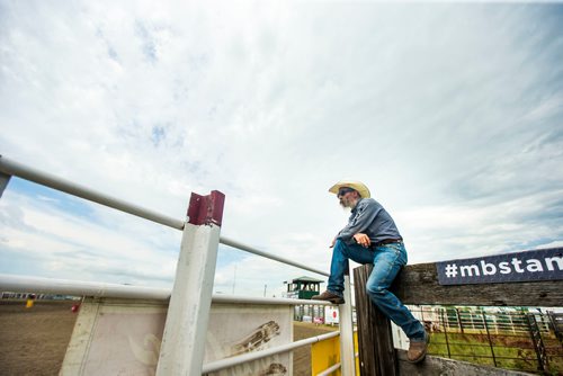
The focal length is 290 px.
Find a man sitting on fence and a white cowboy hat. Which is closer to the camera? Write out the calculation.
Man sitting on fence: at (377, 251), depth ≈ 224.5 cm
White cowboy hat: at (351, 185), depth ≈ 291.5 cm
Compare the depths: 224.5 < 291.5
Closer: man sitting on fence
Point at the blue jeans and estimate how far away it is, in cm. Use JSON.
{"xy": [376, 280], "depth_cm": 204.0}
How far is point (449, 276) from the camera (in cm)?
188.0
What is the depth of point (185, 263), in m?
1.403
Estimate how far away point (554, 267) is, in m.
1.543
